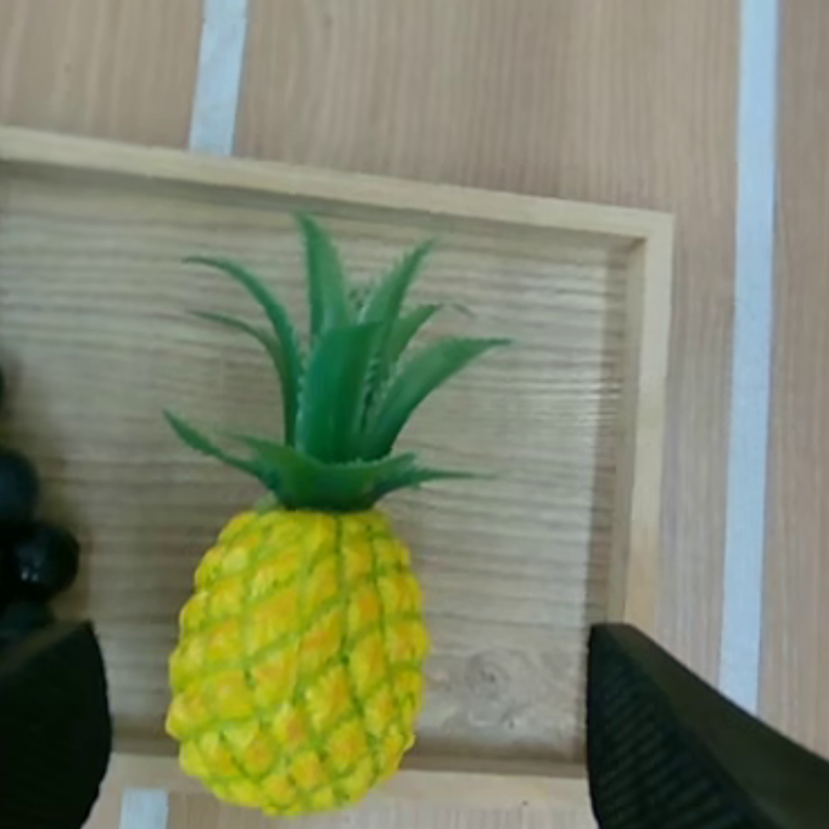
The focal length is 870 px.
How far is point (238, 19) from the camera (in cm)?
25.5
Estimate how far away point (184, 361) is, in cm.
23.5
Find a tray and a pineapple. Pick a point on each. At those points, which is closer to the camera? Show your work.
Tray: pixel (63, 278), depth ≈ 23.3 cm
Pineapple: pixel (296, 664), depth ≈ 17.4 cm
Depths: 17.4 < 23.3
Answer: pineapple
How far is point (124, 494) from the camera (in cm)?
23.0
